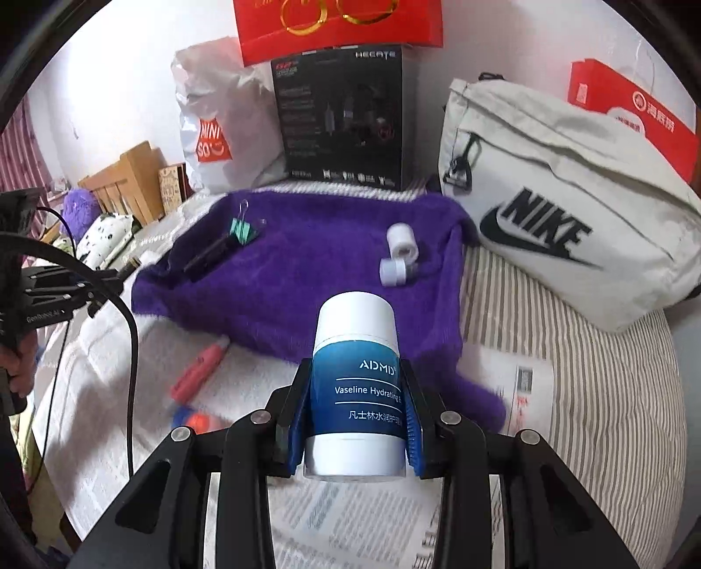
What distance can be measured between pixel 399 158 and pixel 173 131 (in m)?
0.750

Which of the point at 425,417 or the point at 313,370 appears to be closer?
the point at 425,417

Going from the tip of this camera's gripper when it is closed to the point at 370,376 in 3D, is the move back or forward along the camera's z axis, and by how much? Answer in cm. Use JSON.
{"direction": "back", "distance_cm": 3.7}

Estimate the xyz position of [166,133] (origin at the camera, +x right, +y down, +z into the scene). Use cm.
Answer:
(-62.3, -54.1, 59.5)

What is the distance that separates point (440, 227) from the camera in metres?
0.278

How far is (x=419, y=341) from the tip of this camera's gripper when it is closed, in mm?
97

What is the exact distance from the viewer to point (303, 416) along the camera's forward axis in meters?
0.084

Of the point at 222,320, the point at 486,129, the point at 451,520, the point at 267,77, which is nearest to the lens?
the point at 451,520

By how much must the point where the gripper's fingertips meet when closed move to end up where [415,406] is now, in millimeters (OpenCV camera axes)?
(19, 0, -45)

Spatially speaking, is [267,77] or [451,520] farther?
[267,77]

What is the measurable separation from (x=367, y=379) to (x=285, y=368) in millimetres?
135

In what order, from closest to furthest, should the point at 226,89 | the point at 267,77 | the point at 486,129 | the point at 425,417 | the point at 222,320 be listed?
the point at 425,417 → the point at 222,320 → the point at 486,129 → the point at 226,89 → the point at 267,77

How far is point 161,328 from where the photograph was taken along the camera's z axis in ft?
0.790

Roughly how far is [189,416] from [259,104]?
44.9 cm

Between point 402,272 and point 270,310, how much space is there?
128mm

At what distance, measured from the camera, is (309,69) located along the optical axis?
0.938 ft

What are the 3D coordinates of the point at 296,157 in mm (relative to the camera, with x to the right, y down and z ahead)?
(-105, -246, 419)

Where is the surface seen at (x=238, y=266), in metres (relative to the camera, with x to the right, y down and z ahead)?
(-0.137, -0.036, 0.291)

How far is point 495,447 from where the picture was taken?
0.067 meters

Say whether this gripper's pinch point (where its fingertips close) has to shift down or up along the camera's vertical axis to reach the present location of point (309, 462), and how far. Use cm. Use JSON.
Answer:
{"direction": "down", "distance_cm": 2.0}

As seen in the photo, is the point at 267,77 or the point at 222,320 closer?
the point at 222,320

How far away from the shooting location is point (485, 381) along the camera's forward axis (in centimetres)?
18.2

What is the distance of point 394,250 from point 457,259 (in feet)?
0.207

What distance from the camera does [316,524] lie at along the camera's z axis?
124 millimetres

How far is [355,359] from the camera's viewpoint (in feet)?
0.314

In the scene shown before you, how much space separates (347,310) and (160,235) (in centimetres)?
45.7

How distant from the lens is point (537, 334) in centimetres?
21.2
